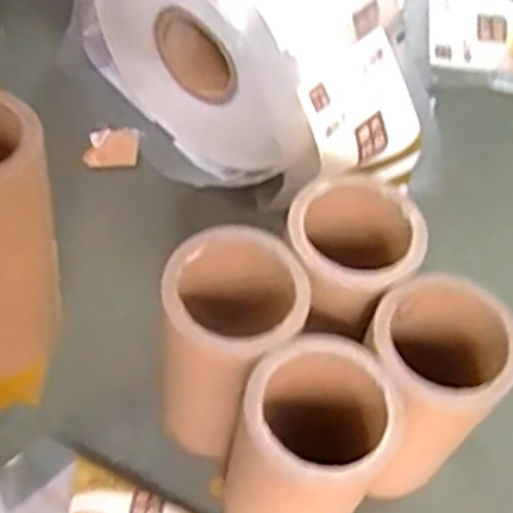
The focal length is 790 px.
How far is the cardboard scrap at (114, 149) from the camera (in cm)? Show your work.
Opposite edges: (83, 153), (139, 152)
Actual size ≈ 5.6 cm
Apparent size = √((139 − 83)² + (153 − 152)²) = 56 px
Depth = focal length × actual size / apparent size = 790 × 5.6 / 56 = 79.0 cm
